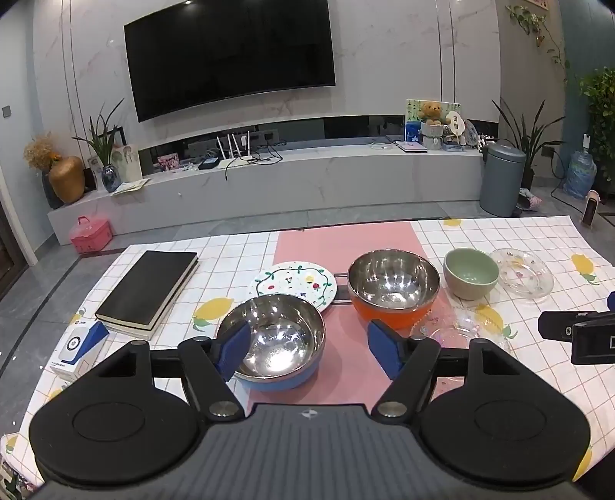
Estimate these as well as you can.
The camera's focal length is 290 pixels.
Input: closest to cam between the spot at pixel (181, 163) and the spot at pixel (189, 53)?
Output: spot at pixel (189, 53)
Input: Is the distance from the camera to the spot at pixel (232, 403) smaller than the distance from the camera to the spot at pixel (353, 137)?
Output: Yes
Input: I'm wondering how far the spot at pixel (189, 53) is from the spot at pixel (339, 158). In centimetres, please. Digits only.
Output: 108
